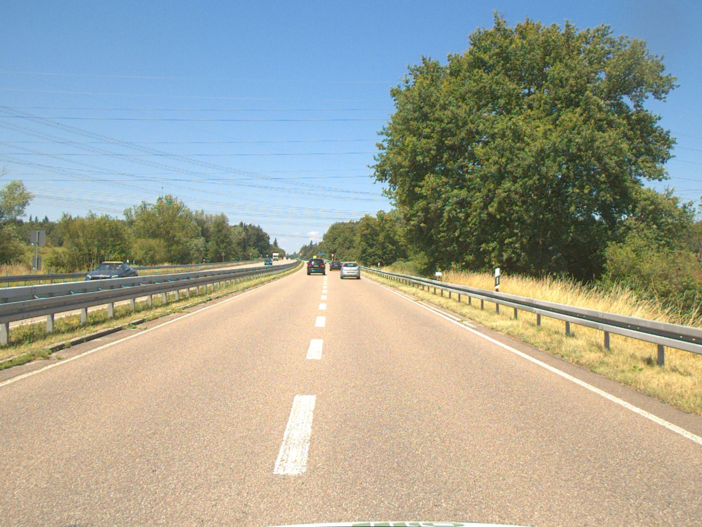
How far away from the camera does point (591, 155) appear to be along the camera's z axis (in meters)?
34.8

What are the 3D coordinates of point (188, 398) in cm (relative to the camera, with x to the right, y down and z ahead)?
(-183, 144, 801)

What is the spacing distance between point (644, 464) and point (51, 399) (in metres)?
6.15

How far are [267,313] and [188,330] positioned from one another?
17.7 ft

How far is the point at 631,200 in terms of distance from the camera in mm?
36771

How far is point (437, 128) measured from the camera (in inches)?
1623

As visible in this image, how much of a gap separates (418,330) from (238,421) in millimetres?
9873

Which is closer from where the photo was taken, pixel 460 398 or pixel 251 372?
pixel 460 398

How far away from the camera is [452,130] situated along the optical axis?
40.1 meters

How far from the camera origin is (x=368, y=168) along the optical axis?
175ft

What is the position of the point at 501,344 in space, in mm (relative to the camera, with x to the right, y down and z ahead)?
(2889, 1489, 13526)

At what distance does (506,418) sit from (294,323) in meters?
11.0

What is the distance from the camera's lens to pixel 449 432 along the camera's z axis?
21.0ft

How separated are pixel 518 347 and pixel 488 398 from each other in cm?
524

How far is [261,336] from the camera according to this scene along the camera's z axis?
48.0 feet

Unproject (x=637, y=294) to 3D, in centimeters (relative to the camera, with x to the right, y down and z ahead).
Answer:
(736, 75, 1799)

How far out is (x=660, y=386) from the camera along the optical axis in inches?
335

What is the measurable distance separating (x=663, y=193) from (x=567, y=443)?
40193 mm

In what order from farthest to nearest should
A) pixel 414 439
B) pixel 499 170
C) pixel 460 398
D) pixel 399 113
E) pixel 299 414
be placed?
pixel 399 113 > pixel 499 170 > pixel 460 398 > pixel 299 414 > pixel 414 439

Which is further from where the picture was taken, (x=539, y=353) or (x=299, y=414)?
(x=539, y=353)

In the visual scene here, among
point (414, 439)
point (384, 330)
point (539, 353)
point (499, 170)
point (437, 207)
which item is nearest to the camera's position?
point (414, 439)

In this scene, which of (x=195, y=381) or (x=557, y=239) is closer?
(x=195, y=381)

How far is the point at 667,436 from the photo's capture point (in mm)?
6273
